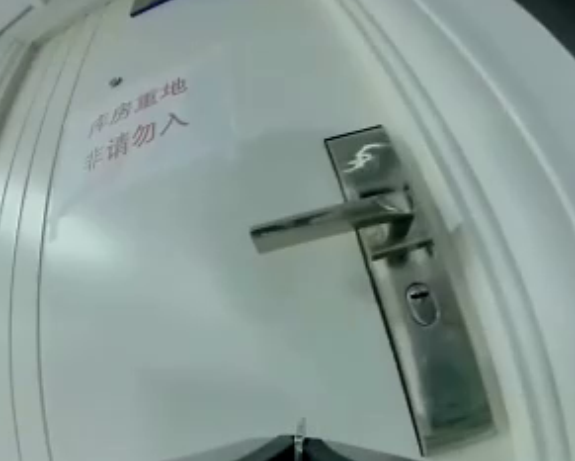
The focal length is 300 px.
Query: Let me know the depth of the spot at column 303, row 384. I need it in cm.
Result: I'd estimate 24 centimeters.
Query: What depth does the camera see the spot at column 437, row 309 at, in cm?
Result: I'd estimate 23 centimeters.
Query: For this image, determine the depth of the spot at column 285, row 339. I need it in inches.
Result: Somewhere near 10 inches.
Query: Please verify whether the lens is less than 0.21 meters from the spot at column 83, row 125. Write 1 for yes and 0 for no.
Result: 0
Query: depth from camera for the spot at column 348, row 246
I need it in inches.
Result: Around 11 inches.
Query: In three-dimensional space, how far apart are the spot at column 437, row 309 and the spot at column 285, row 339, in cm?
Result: ~14 centimeters
